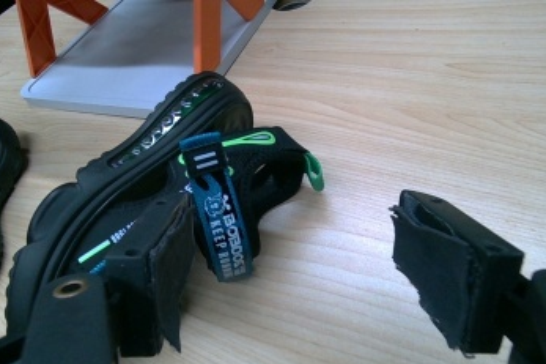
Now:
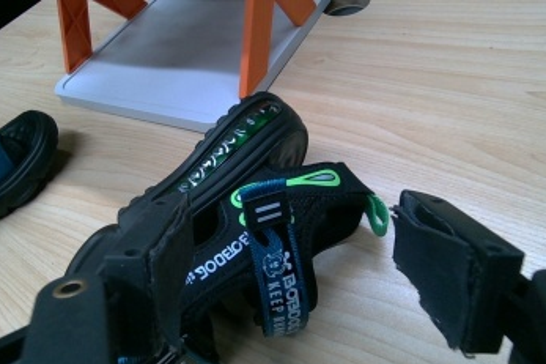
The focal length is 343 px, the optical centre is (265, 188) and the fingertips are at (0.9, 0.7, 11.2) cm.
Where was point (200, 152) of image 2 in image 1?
[151, 121]
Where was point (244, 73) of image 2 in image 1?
[197, 63]
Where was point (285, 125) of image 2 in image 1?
[227, 97]
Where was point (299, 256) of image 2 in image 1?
[237, 200]
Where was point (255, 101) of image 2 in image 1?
[200, 78]
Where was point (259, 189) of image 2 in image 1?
[196, 140]
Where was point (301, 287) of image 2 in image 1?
[240, 226]
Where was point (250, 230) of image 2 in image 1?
[192, 178]
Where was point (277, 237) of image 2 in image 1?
[216, 182]
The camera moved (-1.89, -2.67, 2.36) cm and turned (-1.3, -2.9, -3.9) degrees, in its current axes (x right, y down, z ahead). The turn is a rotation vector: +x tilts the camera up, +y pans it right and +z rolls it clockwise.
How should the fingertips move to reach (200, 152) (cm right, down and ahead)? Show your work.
In image 1: (151, 121)
Lens distortion: small
Corrected for the turn = (151, 121) rotated by (1.3, 2.9, 3.9) degrees = (174, 107)
Disparity in y = 107 − 152 = -45 px
Pixels from centre = 107 − 188 = -81 px
Depth = (focal length × move down − pixels from centre × move ahead) / disparity = (343 × (-2.67) − (-81) × 2.36) / (-45) = (-915.81 − (-191.16)) / (-45) = -724.65 / (-45) = 16.1 cm
Right of the camera = (x − centre x) × depth / focal length = (200 − 265) × 16.1 / 343 = -3.1 cm
Down from the camera = (y − centre y) × depth / focal length = (152 − 188) × 16.1 / 343 = -1.7 cm
From the fingertips = (right, down, depth) − fingertips = (-3.1, -1.7, 16.1) − (0.9, 0.7, 11.2) = (-4.0, -2.4, 4.9) cm
If I closed now, would that point be between the fingertips? no
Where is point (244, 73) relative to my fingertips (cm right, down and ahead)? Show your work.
In image 1: (197, 63)
Lens distortion: small
Corrected for the turn = (197, 63) rotated by (1.3, 2.9, 3.9) degrees = (223, 51)
Disparity in y = 51 − 73 = -22 px
Pixels from centre = 51 − 188 = -137 px
Depth = (focal length × move down − pixels from centre × move ahead) / disparity = (343 × (-2.67) − (-137) × 2.36) / (-22) = (-915.81 − (-323.32)) / (-22) = -592.49 / (-22) = 26.9 cm
Right of the camera = (x − centre x) × depth / focal length = (244 − 265) × 26.9 / 343 = -1.6 cm
Down from the camera = (y − centre y) × depth / focal length = (73 − 188) × 26.9 / 343 = -9.0 cm
From the fingertips = (right, down, depth) − fingertips = (-1.6, -9.0, 26.9) − (0.9, 0.7, 11.2) = (-2.5, -9.7, 15.7) cm
If I closed now, would that point be between the fingertips? no
